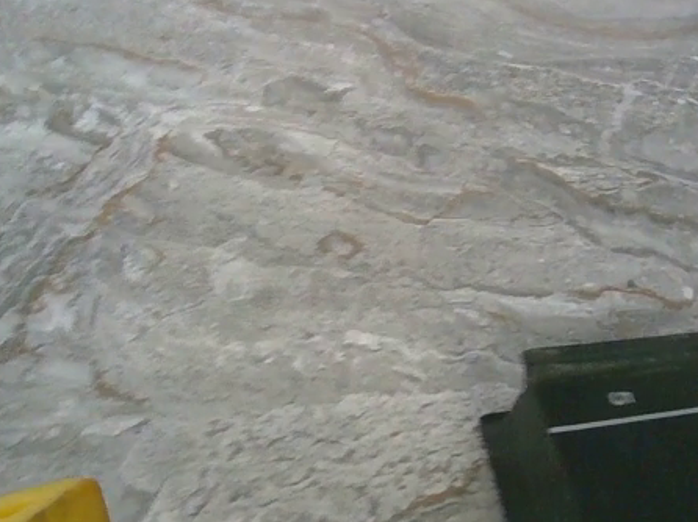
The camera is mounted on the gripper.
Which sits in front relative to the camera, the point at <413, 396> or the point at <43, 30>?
the point at <413, 396>
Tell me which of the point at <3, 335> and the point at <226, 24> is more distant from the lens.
the point at <226, 24>
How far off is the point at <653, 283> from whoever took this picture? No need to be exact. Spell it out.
twenty-one centimetres
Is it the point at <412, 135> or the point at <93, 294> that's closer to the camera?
the point at <93, 294>
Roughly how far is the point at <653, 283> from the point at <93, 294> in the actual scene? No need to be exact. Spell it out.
eighteen centimetres
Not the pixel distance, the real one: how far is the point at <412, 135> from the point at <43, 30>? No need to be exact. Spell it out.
sixteen centimetres
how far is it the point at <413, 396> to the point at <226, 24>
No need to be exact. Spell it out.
nineteen centimetres
